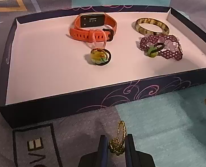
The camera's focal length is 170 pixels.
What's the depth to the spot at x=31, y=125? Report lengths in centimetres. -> 14.7 centimetres
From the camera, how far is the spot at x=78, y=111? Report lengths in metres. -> 0.157 metres
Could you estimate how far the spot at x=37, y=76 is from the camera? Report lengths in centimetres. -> 19.1 centimetres
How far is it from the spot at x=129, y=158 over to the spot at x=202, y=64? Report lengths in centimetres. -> 21.3 centimetres
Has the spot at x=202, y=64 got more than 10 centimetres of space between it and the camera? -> Yep
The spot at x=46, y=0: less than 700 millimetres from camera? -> Yep
